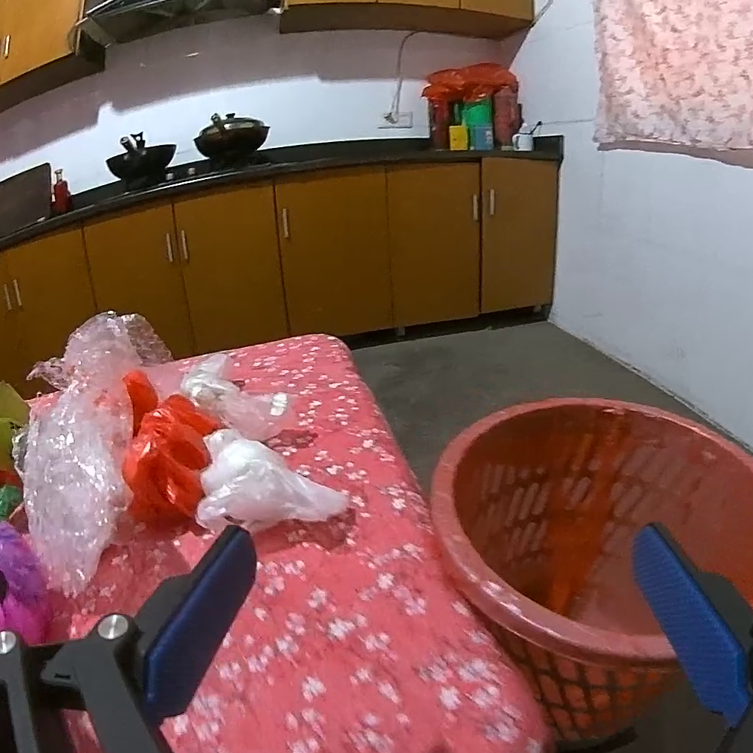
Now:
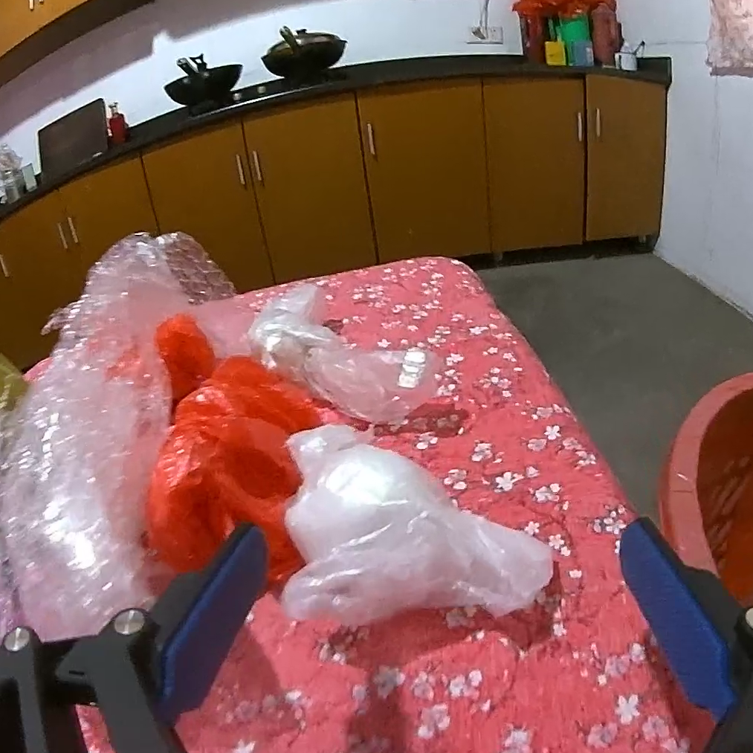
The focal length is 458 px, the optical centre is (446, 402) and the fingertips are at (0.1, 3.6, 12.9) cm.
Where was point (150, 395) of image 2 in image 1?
[121, 417]
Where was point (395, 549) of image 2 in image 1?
[253, 484]
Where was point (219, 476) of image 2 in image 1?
[166, 455]
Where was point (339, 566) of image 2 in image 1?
[224, 492]
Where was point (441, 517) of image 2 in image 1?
[278, 471]
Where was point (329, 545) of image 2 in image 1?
[221, 484]
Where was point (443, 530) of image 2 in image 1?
[279, 476]
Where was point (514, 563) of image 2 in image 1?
[318, 496]
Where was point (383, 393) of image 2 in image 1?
[263, 421]
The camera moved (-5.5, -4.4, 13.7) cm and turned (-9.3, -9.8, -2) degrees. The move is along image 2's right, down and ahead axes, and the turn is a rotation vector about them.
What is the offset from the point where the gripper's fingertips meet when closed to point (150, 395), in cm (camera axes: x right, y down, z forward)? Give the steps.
Match in image 1: (121, 417)
Lens distortion: too large to triangulate
Depth by eye: about 18.9 cm
Right of the camera: about -14.4 cm
Down from the camera: about -0.4 cm
Offset = (right, down, depth) - fingertips = (-14.4, -0.4, 18.9) - (0.1, 3.6, 12.9) = (-14.5, -4.0, 6.0) cm
Would closing now pinch that exact spot? no
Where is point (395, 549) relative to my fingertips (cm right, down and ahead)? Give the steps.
Match in image 1: (253, 484)
Lens distortion: large, but it mostly cancels out here
Corrected for the turn = (253, 484) rotated by (9.3, 9.8, 2) degrees = (341, 401)
Parallax in y = 401 - 549 = -148 px
Pixels from centre = 401 - 402 = -1 px
Depth = (focal length * move down - pixels from centre * move ahead) / parallax = (458 * (-4.4) - (-1) * 13.7) / (-148) = (-2015.2 - (-13.7)) / (-148) = -2001.5 / (-148) = 13.5 cm
Right of the camera: about -1.6 cm
Down from the camera: about 4.6 cm
Offset = (right, down, depth) - fingertips = (-1.6, 4.6, 13.5) - (0.1, 3.6, 12.9) = (-1.7, 1.0, 0.6) cm
Would closing now pinch that exact spot? maybe
